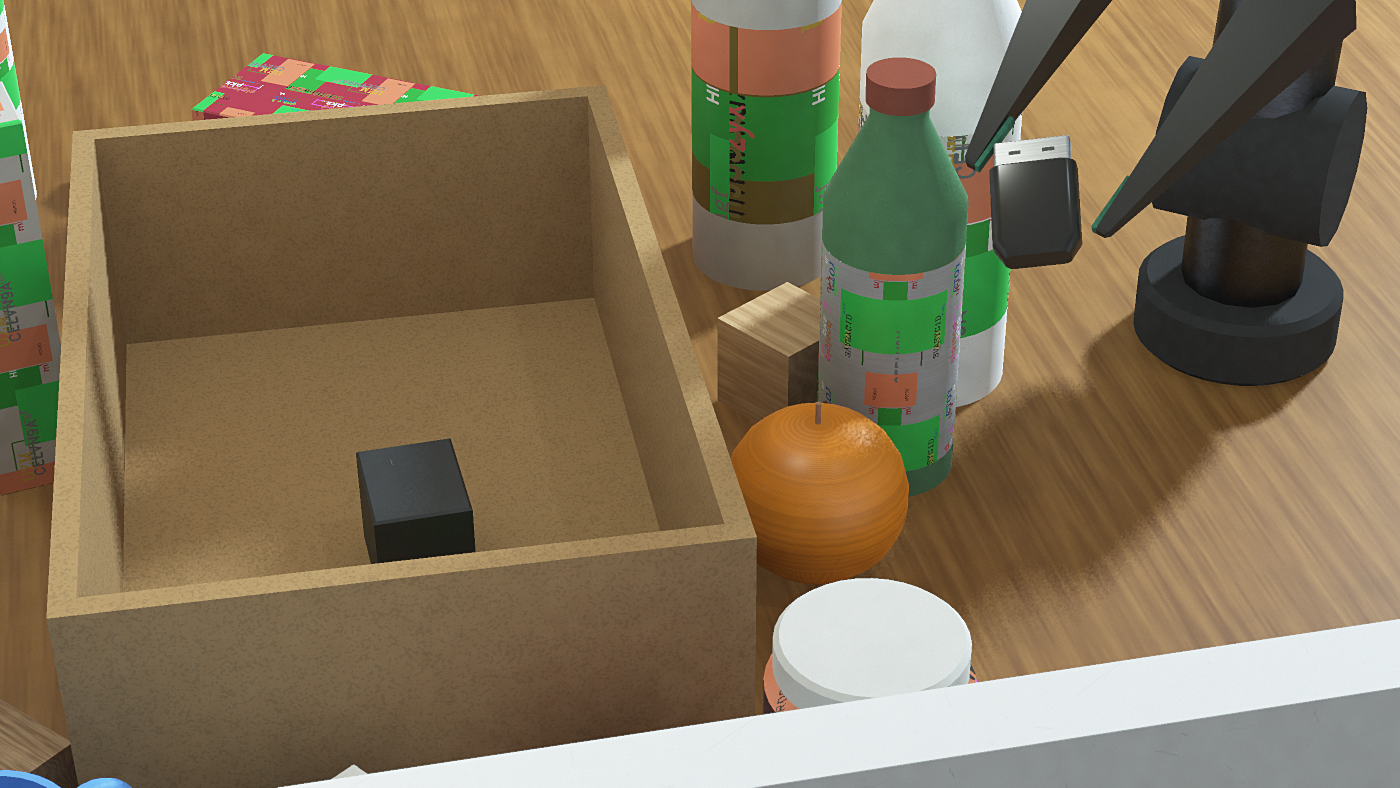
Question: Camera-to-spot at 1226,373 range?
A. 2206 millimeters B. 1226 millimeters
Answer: B.

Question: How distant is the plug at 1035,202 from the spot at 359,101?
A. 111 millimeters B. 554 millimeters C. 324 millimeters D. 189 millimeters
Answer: B.

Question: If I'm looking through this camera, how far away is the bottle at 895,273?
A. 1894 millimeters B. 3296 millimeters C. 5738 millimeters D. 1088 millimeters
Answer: D.

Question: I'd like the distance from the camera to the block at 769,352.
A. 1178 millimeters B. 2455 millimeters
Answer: A.

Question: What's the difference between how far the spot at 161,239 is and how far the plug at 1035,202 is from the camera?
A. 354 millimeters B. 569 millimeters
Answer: A.

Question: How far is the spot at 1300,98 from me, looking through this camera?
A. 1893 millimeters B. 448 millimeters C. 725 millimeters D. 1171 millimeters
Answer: D.

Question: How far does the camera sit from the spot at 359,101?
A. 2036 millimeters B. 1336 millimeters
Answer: B.

